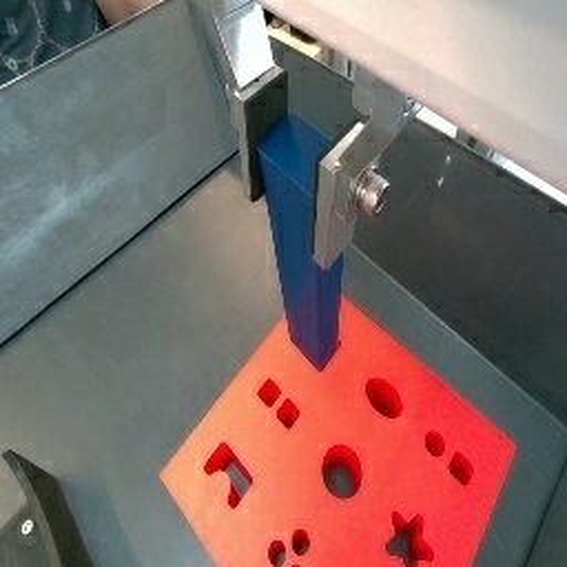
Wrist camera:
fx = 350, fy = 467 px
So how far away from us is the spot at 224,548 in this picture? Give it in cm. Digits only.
28.2
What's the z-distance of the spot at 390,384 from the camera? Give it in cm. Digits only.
33.9
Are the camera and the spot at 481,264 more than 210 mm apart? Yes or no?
yes
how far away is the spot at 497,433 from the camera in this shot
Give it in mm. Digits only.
312
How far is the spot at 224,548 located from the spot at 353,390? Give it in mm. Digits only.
155
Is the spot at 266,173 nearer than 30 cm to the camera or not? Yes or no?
yes
